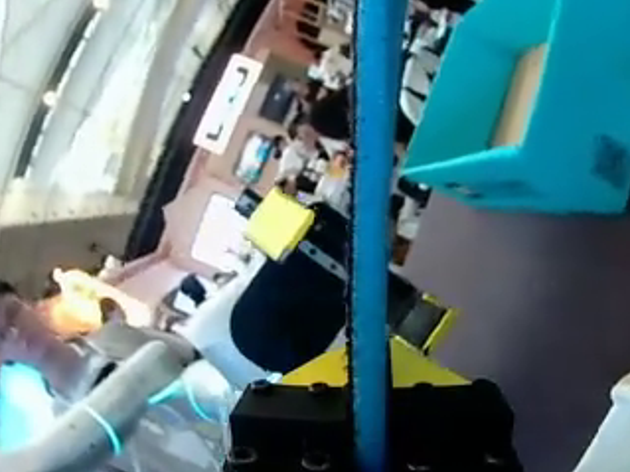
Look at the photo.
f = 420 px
The range from the camera to the surface at column 405, row 109 is 1.71 m.
Of the surface at column 188, row 194 and the surface at column 409, row 368, the one nearer the lens is the surface at column 409, row 368.
Taking depth into account, the surface at column 162, row 74 and the surface at column 305, row 56 are 2.56 m apart.
In the real scene, the surface at column 409, row 368 and the surface at column 405, row 109 are separated by 1.75 m, point to point.
